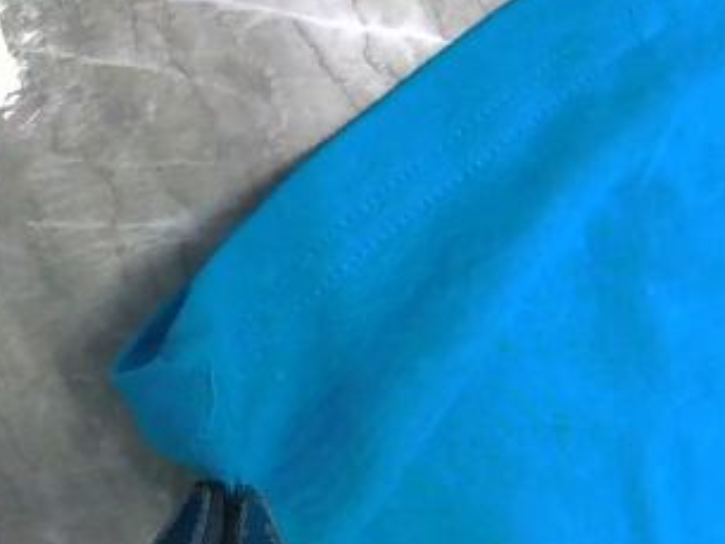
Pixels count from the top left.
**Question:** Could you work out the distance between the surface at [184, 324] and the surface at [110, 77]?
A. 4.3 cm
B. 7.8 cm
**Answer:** A.

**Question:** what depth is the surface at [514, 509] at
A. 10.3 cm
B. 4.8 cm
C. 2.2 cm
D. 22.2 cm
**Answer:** D.

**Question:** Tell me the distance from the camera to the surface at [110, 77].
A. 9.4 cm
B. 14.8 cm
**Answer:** B.

